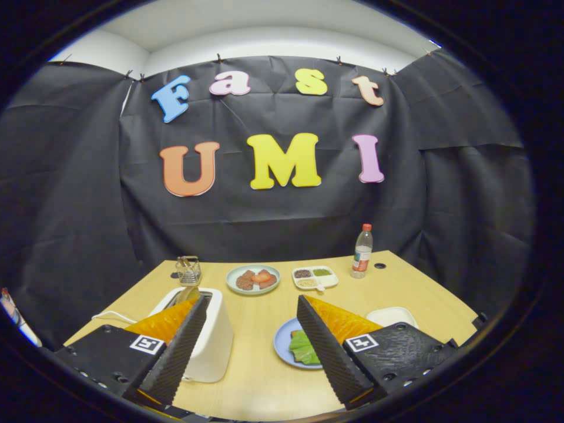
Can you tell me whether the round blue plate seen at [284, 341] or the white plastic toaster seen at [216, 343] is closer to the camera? the white plastic toaster
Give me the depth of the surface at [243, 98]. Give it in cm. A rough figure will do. around 82 centimetres
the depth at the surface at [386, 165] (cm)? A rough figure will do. around 95 centimetres
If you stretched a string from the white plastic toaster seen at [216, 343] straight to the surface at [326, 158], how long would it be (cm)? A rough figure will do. around 97 centimetres
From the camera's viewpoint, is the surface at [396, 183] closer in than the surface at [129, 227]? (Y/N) N
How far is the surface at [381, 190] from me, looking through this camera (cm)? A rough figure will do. around 98 centimetres
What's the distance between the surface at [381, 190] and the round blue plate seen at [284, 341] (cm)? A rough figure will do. around 97 centimetres
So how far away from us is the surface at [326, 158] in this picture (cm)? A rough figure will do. around 93 centimetres
